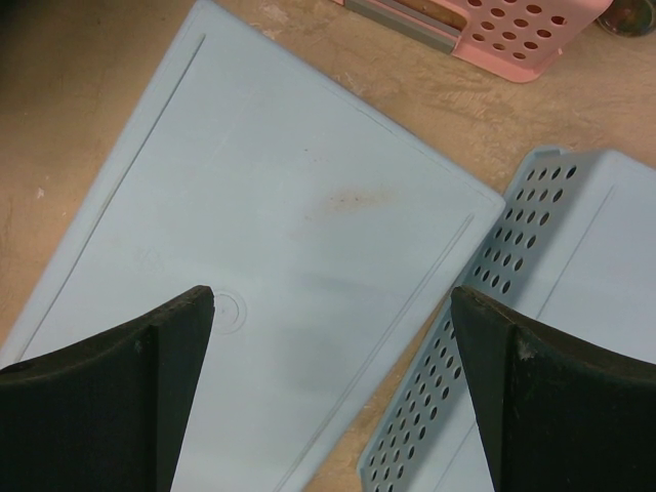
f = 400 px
Please tell me the depth of the spot at pixel <494, 415> as seen from the camera. In centimetres, please. Reply in plain English.
It's about 11.0 cm away.

Depth estimate for the spot at pixel <109, 220>, please. In centimetres, please. Reply in plain English.
Somewhere near 21.3 cm.

How far away does the spot at pixel <119, 342> sit from the point where this was shot in centimetres? Reply in plain English.
Close to 9.1 cm.

